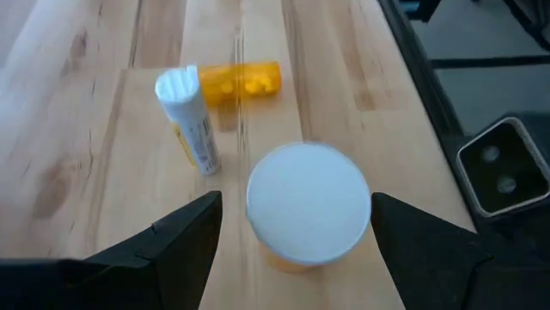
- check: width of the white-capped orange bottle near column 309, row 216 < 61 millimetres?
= yes
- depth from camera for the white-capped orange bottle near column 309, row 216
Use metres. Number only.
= 0.096
